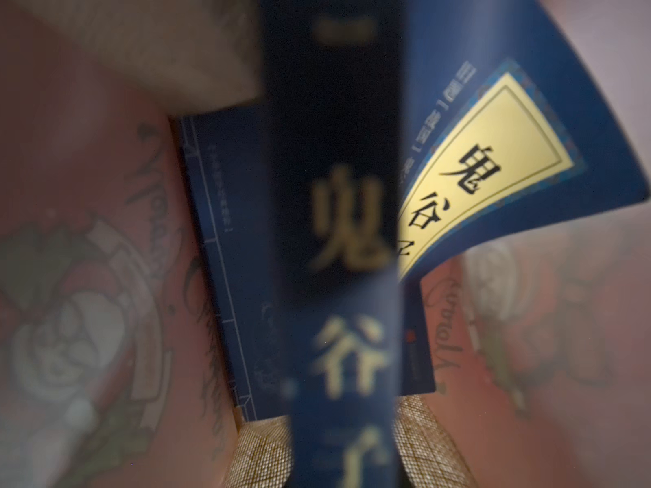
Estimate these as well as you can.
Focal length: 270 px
**Where along the depth axis is the spot at pixel (x=398, y=468), counting from the camera, in centimetres? Number only.**
6

**depth from camera for the spot at pixel (x=353, y=414)
Answer in centimetres. Number only.**
4

**Let me check the distance from the spot at pixel (x=353, y=414) to the spot at pixel (x=383, y=465). Answer in centimetres. Number only.**
3

**Camera distance of the spot at pixel (x=383, y=465), in centimetres? Number only.**
6

**What's the range from the camera to the spot at pixel (x=328, y=424), in centimetres? Number only.**
4

**Give me the direct distance from the spot at pixel (x=398, y=468) to the spot at pixel (x=328, y=424). Answer in centimetres. Number only.**
3

